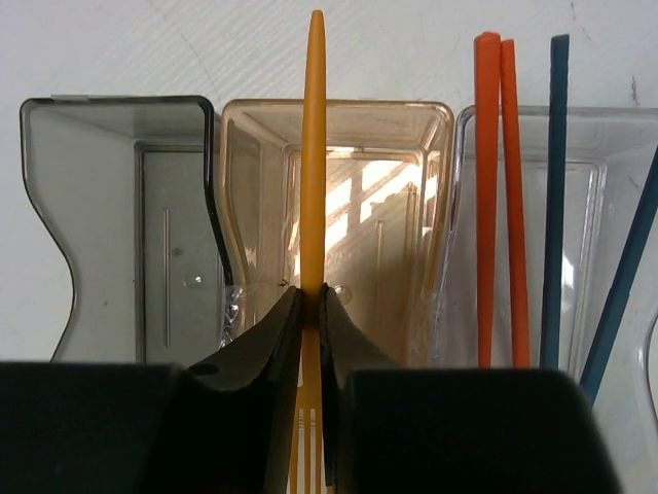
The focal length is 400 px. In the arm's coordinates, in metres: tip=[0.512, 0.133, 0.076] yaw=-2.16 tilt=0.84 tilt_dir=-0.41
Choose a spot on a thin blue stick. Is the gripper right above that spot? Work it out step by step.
Thin blue stick: pixel (549, 350)
Spot straight below the gripper: (312, 298)
Offset right in the image ≈ 0.102 m
Offset up in the image ≈ -0.032 m
Image right, in the arm's axes = (cos(yaw), sin(yaw)) = (cos(-2.16), sin(-2.16)) = (-0.556, -0.831)
Image up, in the arm's axes = (-sin(yaw), cos(yaw)) = (0.831, -0.556)
Move = offset right · image right + offset up · image up = 0.102 · (-0.556, -0.831) + (-0.032) · (0.831, -0.556) = (-0.083, -0.067) m
New position = tip + move = (0.512, 0.133) + (-0.083, -0.067) = (0.429, 0.066) m
Distance to move = √((-0.083)² + (-0.067)²) = 0.107 m
Lined up (within 0.02 m)? 0.107 ≥ 0.02, so no
